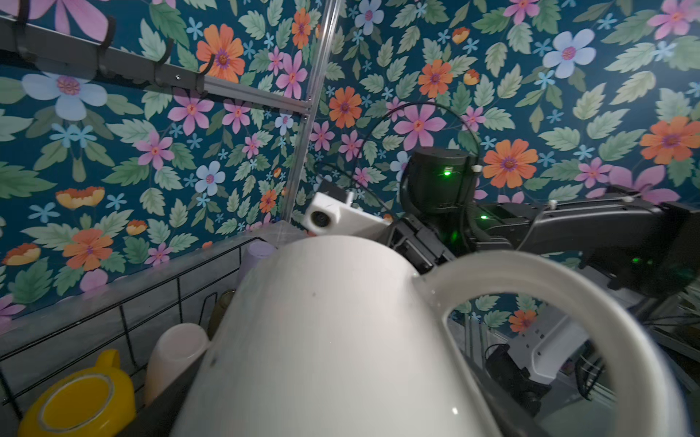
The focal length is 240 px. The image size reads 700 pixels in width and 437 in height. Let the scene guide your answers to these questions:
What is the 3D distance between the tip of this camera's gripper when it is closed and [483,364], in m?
0.715

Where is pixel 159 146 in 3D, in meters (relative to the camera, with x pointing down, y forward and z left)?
(-0.146, 0.506, 0.365)

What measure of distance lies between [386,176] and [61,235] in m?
0.762

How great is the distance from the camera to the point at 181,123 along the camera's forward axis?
0.524 metres

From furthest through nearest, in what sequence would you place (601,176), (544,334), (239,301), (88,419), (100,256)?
(601,176), (100,256), (544,334), (88,419), (239,301)

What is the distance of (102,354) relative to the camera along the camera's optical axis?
0.974 feet

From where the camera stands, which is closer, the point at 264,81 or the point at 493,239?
the point at 493,239

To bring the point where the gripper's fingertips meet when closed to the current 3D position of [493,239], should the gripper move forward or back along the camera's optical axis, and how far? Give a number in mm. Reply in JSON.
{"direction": "forward", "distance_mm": 174}

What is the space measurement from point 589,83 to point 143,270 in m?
1.092

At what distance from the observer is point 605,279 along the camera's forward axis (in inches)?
13.96

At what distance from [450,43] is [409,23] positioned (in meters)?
0.126

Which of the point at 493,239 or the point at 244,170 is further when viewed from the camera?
the point at 244,170

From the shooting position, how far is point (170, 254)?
2.042ft

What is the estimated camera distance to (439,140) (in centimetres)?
70.6

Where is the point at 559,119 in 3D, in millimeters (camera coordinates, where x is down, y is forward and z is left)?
(-225, 579, -530)

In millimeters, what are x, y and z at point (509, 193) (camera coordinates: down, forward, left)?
(-71, 657, -468)

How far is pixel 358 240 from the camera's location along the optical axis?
8.4 centimetres

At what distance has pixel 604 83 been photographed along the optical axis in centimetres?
53.3

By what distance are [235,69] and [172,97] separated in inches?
6.30

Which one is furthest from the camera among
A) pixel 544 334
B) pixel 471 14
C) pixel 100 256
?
pixel 471 14

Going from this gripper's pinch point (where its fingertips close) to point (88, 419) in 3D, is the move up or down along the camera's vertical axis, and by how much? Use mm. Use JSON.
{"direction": "down", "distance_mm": 125}

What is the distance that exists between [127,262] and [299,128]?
60.9cm

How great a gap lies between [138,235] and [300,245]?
2.031ft

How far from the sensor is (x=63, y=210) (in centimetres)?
41.3

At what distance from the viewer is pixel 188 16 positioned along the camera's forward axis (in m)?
0.449

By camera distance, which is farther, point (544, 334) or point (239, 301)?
point (544, 334)

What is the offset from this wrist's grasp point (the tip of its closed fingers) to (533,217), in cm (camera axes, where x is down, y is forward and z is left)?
(-5.4, 18.3, -22.5)
